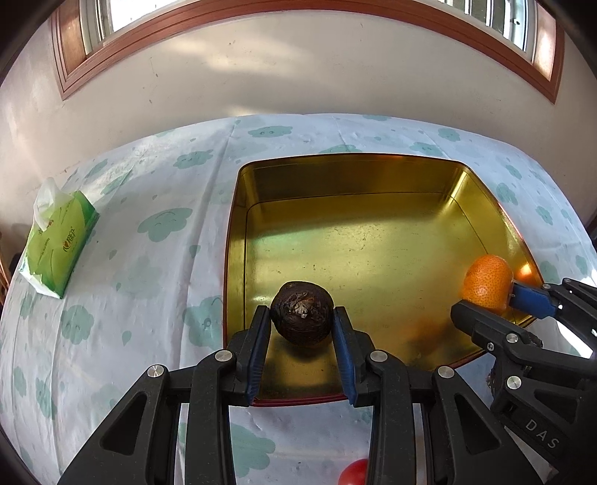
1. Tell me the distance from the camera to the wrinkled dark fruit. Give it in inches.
It's roughly 4.3 in from the lens.
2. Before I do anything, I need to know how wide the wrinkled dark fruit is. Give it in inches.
About 1.3 in, judging by the image.
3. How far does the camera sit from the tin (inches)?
That's 7.6 in.
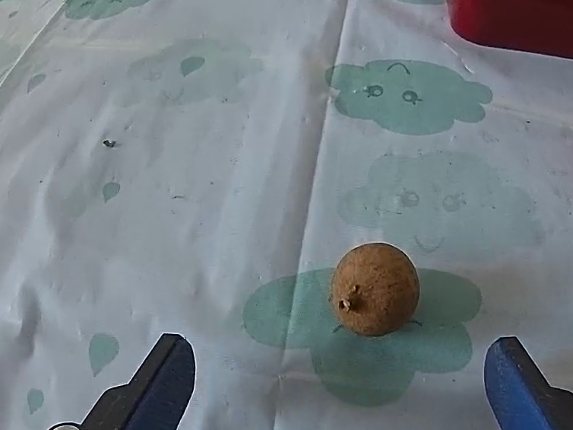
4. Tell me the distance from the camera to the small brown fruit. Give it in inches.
It's roughly 4.7 in from the lens.
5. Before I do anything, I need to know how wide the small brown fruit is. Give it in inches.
About 0.9 in, judging by the image.
